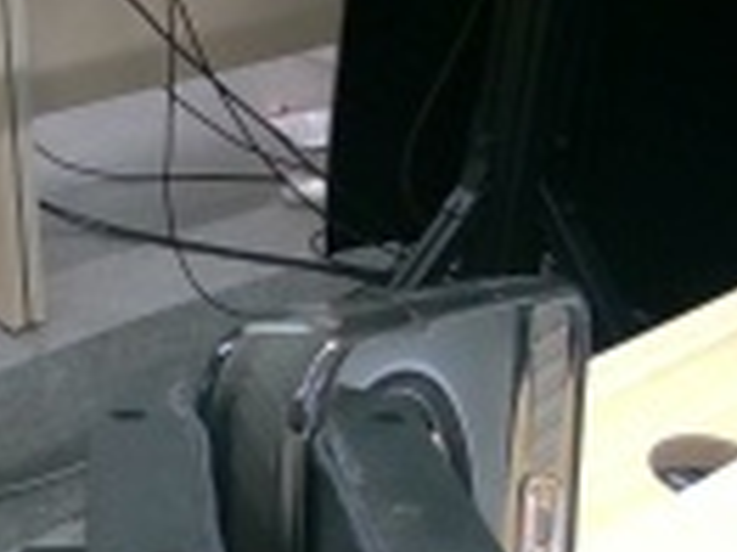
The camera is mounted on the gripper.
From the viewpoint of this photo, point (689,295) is 1528 millimetres away.
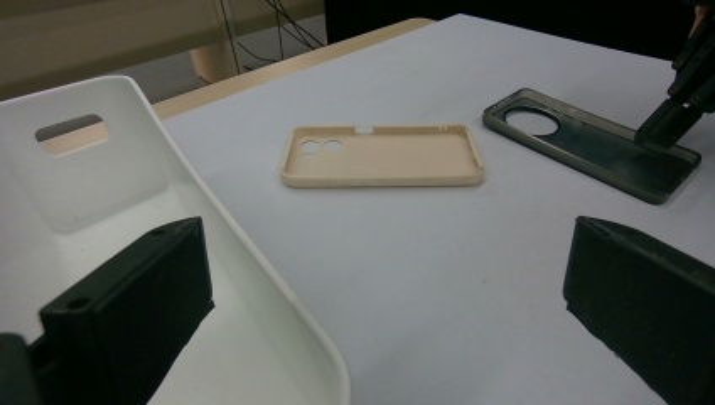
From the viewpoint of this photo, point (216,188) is 303 millimetres away.
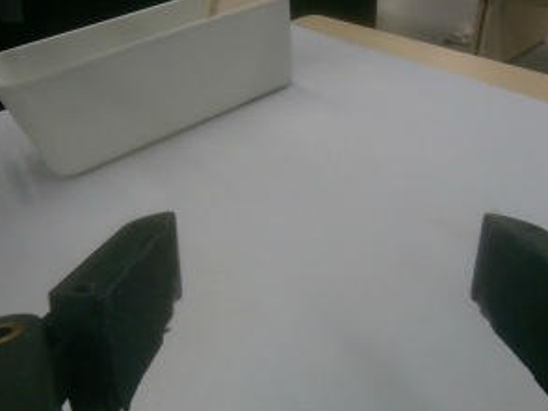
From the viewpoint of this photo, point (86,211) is 332 millimetres away.
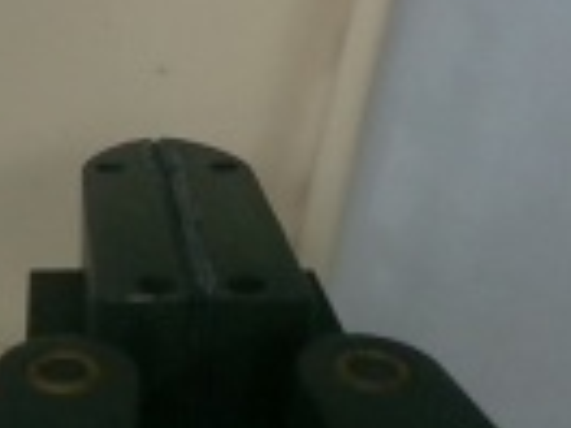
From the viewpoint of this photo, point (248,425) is 77 millimetres away.
